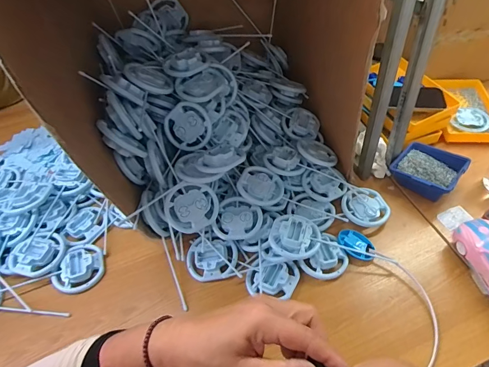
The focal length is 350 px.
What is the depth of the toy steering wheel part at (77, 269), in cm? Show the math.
Endpoints: (50, 276), (103, 276)
Actual span ≈ 11.3 cm
Span in the image = 103 - 50 = 53 px
Depth = focal length · actual span / span in the image = 350 · 11.3 / 53 = 74.6 cm
